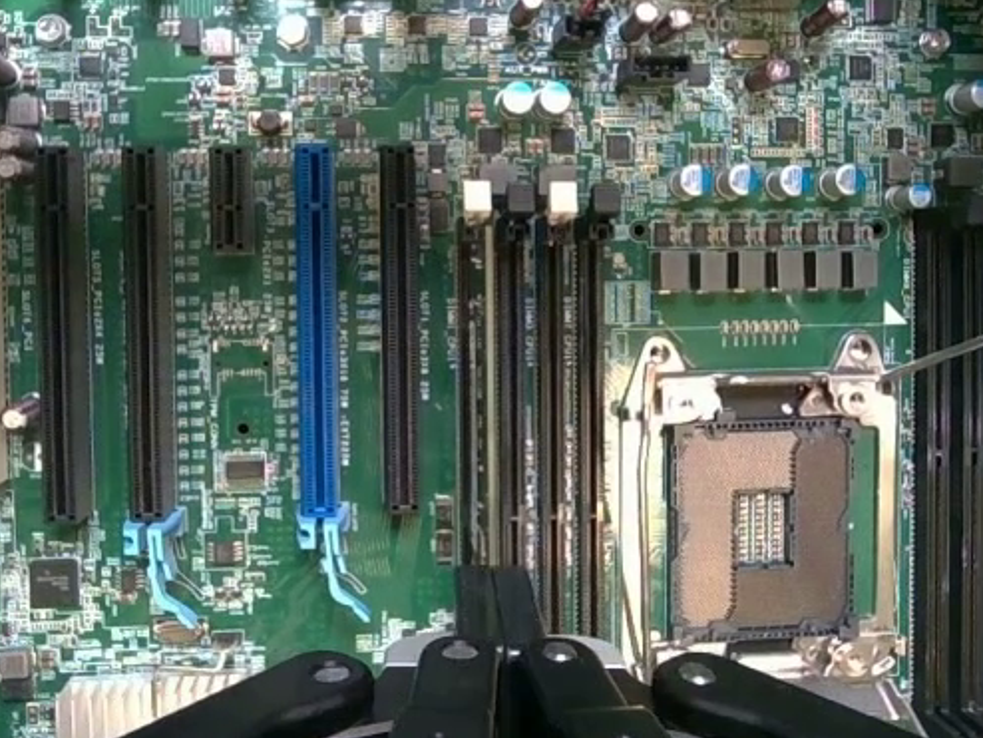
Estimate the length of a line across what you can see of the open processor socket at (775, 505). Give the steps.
True span ≈ 8.0 cm
Edge pixels: (613, 505), (896, 505)
Span in pixels = 896 − 613 = 283 px
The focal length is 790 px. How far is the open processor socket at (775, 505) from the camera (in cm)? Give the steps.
Distance from the camera = focal length × true span / span in pixels = 790 × 8.0 / 283 = 22.3 cm
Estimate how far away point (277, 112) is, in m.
0.197
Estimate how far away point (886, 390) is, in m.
0.211
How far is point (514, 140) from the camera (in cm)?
20.3
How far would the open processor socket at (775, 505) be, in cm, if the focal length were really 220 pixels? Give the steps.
Distance from the camera = focal length × true span / span in pixels = 220 × 8.0 / 283 = 6.2 cm
